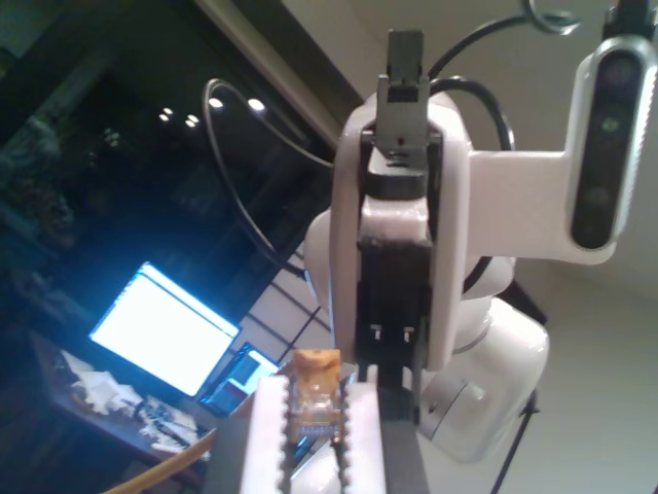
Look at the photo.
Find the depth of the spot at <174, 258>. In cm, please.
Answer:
334 cm
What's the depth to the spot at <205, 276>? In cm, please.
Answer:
343 cm
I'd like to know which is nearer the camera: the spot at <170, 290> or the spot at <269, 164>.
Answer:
the spot at <170, 290>
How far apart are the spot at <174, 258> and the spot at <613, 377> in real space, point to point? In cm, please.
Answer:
230 cm
